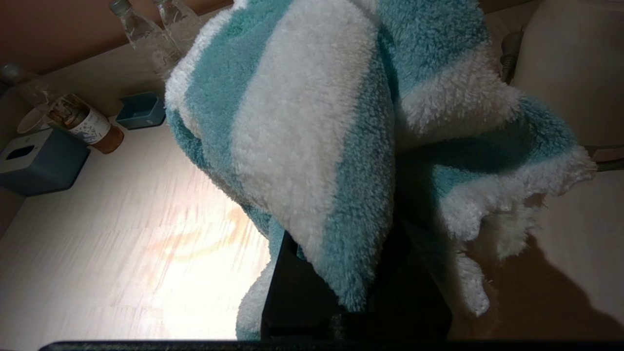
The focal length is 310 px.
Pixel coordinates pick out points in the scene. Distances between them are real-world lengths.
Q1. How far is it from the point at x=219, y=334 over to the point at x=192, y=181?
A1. 273 mm

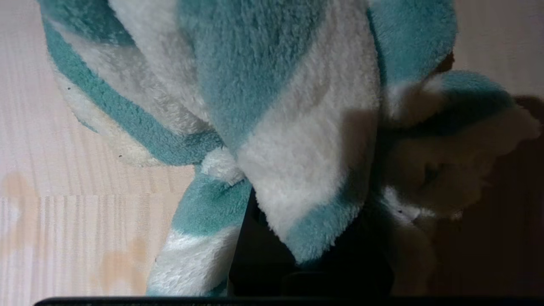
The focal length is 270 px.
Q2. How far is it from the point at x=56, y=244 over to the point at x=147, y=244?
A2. 83 mm

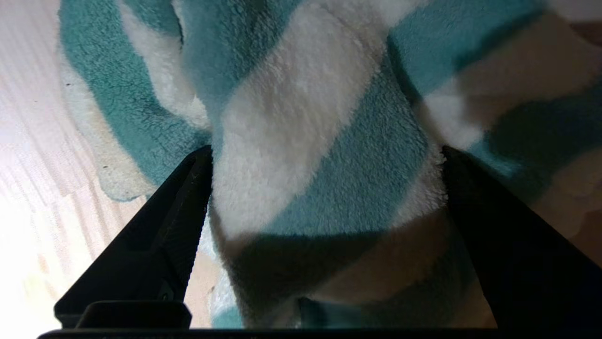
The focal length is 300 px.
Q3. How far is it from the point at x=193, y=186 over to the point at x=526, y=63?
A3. 111 mm

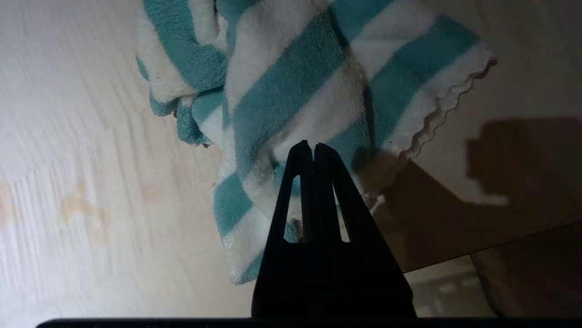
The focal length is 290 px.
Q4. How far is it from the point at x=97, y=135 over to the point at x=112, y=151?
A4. 25 mm

